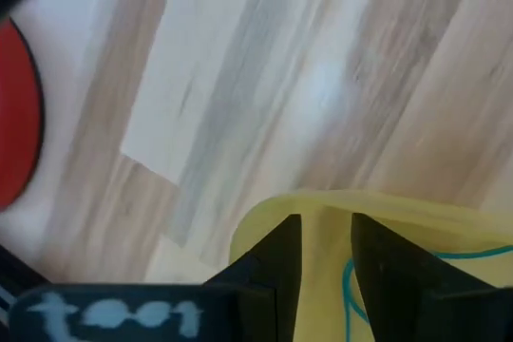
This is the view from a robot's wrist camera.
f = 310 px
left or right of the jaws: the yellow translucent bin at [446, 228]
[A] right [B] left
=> [A] right
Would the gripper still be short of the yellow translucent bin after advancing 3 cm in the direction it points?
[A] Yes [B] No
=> [B] No
